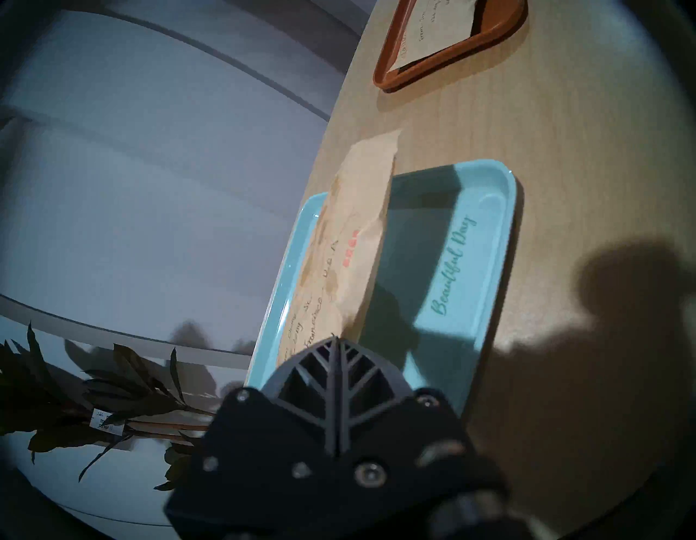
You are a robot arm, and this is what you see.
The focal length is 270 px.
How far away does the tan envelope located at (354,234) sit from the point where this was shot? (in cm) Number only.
12.0
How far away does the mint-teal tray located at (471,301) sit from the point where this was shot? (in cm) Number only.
13.3
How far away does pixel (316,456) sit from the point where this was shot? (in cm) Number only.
5.7
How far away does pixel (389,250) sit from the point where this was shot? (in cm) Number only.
19.2
